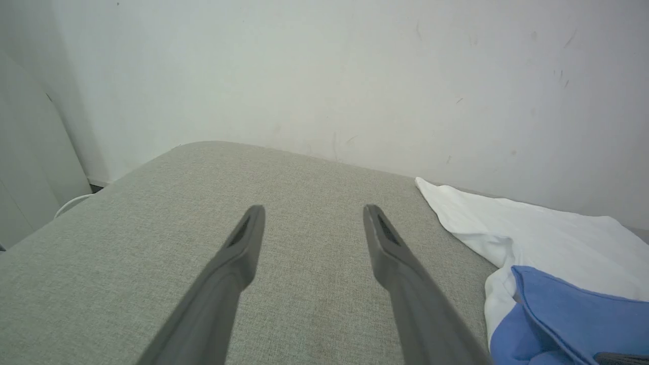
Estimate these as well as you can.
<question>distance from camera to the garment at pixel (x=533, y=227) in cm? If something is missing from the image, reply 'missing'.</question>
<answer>The garment at pixel (x=533, y=227) sits about 33.1 centimeters away.</answer>
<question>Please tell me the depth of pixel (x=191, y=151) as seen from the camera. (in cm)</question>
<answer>Somewhere near 42.7 centimeters.</answer>
